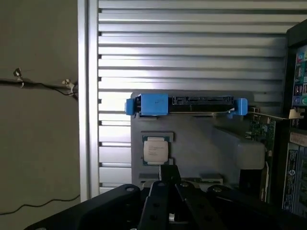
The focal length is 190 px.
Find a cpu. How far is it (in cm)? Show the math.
Position in the image: (155, 150)
Opposite edges: (155, 137), (155, 165)
Size in pixels = 165 - 137 = 28 px
Actual size ≈ 4.7 cm
Distance = focal length × actual size / size in pixels = 190 × 4.7 / 28 = 31.9 cm
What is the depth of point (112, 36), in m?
0.33
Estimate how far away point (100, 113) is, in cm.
34.0
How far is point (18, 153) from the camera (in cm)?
117.3
